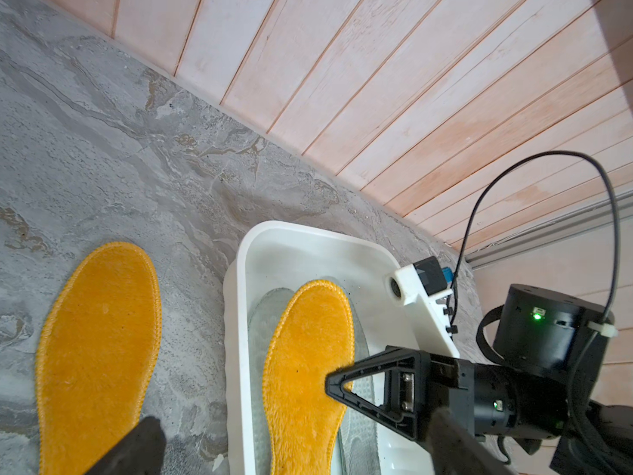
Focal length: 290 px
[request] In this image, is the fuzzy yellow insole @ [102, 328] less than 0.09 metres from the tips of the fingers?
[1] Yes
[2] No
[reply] 2
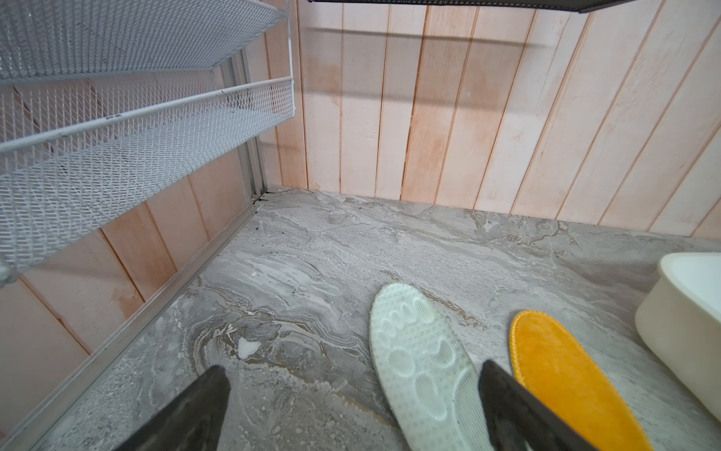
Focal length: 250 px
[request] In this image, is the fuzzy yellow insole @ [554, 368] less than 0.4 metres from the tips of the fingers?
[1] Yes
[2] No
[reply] 1
